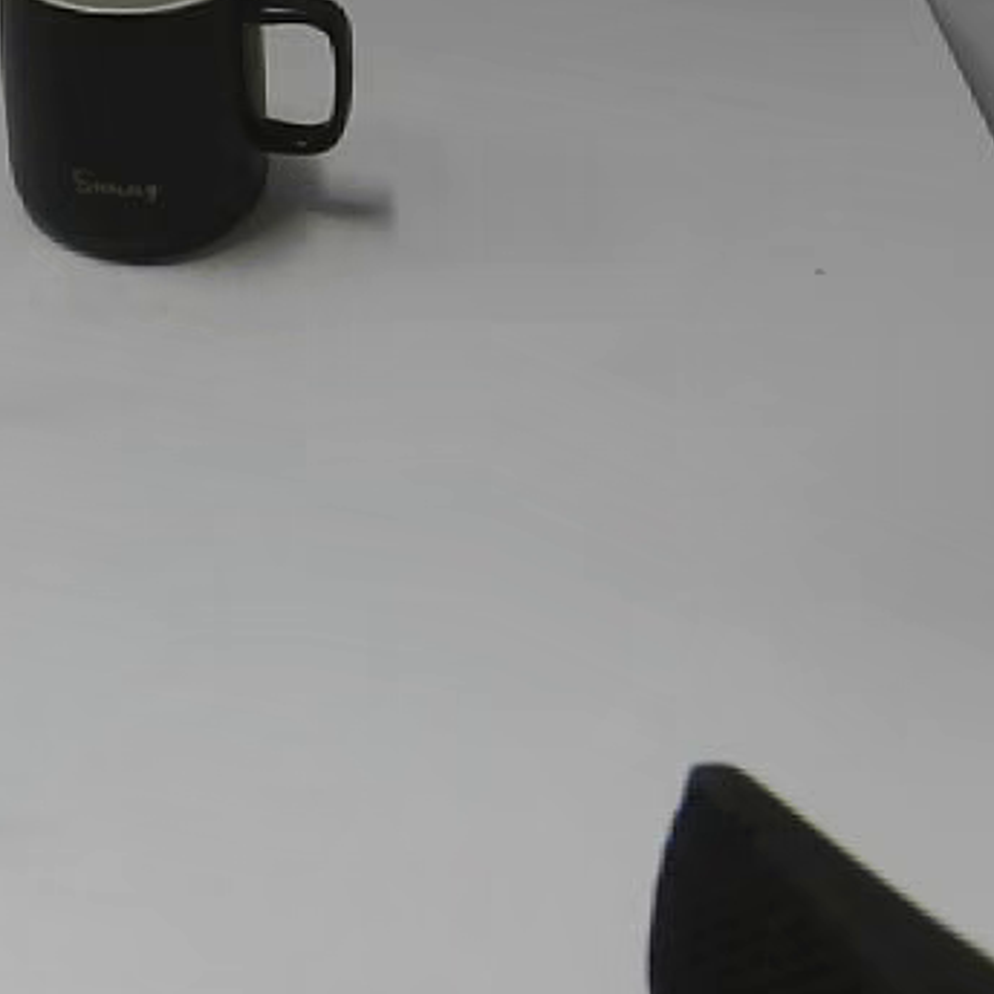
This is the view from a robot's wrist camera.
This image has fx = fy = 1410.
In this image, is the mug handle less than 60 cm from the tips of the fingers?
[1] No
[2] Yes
2
